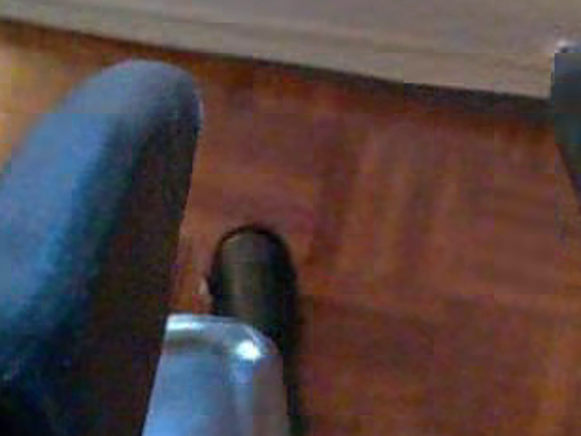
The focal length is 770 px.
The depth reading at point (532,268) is 67 centimetres.
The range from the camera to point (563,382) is 68 centimetres.
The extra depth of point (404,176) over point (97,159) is 61 centimetres.
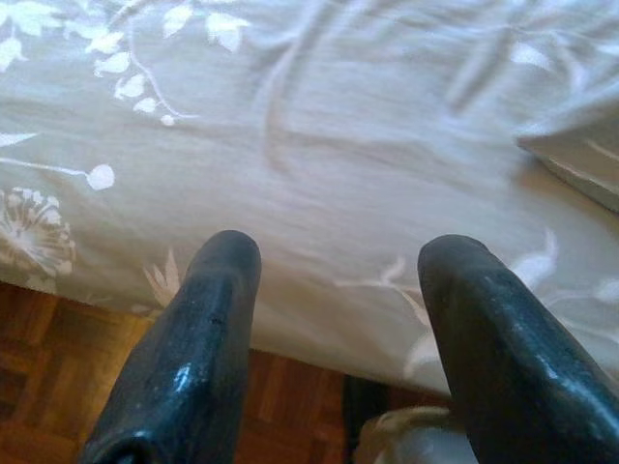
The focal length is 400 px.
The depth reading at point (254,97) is 30 centimetres.
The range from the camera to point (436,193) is 28 centimetres.
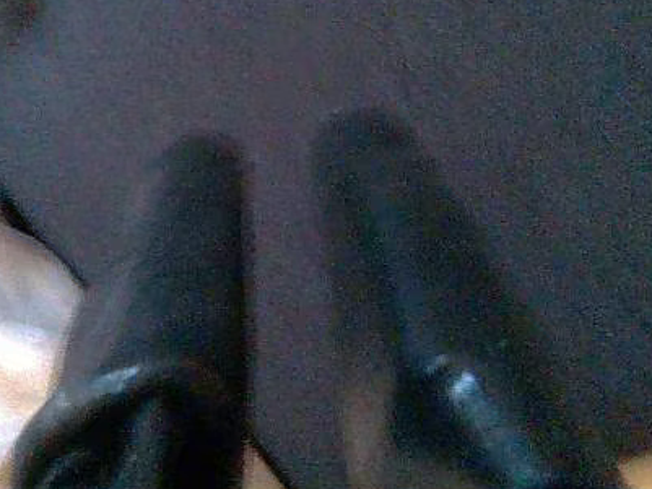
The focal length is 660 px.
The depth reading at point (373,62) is 20 centimetres.
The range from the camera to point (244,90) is 22 centimetres.
